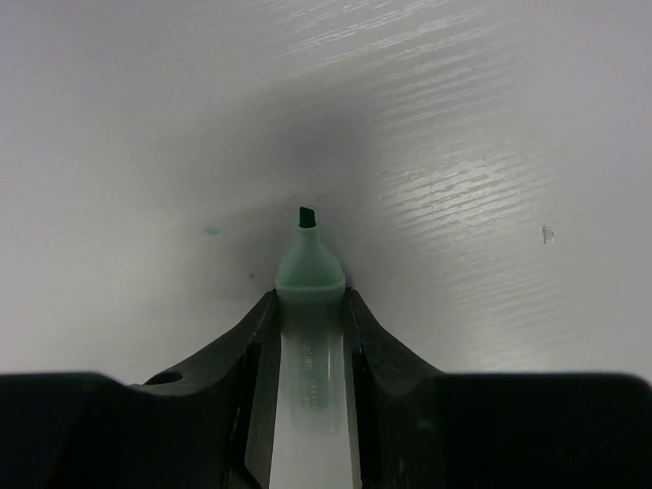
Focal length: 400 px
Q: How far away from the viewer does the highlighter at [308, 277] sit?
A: 134 millimeters
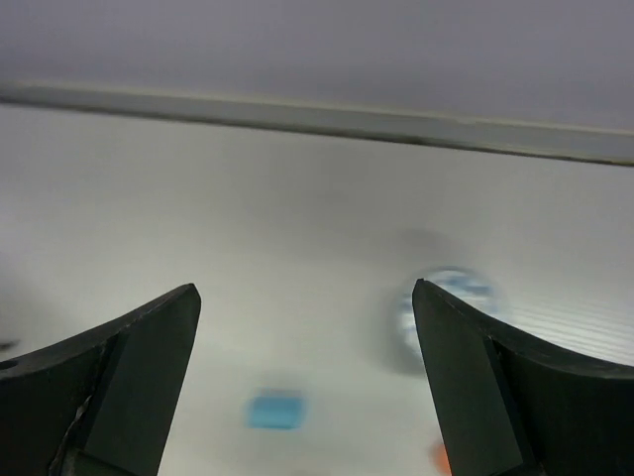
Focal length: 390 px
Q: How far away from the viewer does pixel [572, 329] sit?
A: 279 millimeters
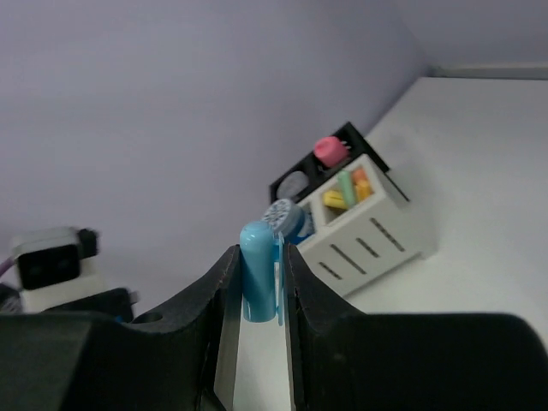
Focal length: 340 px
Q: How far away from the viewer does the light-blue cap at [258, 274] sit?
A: 106 millimeters
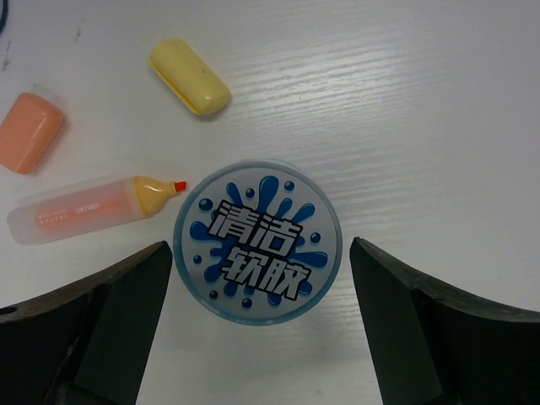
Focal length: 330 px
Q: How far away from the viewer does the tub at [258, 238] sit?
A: 126 millimeters
